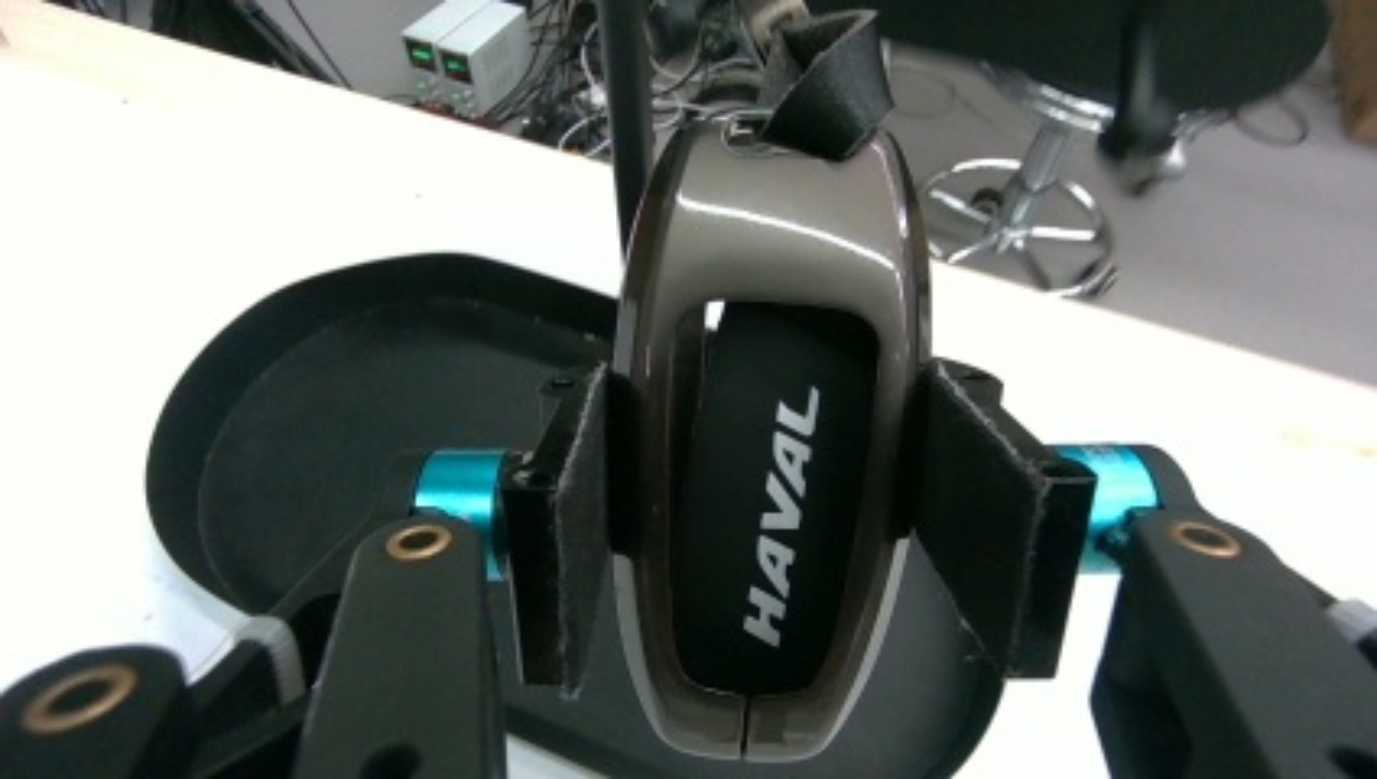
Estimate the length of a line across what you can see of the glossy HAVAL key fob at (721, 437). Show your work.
True size ~ 3.7 cm
Opposite edges: (614, 428), (898, 454)
Size in pixels = sqrt((898 - 614)**2 + (454 - 428)**2) = 285 px
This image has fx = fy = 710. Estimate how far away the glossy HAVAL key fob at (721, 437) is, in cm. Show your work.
Depth = focal length * true size / size in pixels = 710 * 3.7 / 285 = 9.2 cm
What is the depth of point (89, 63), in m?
0.44
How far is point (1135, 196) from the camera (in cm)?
151.8
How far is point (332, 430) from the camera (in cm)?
27.5
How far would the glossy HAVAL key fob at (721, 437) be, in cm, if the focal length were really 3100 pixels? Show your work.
Depth = focal length * true size / size in pixels = 3100 * 3.7 / 285 = 40.2 cm
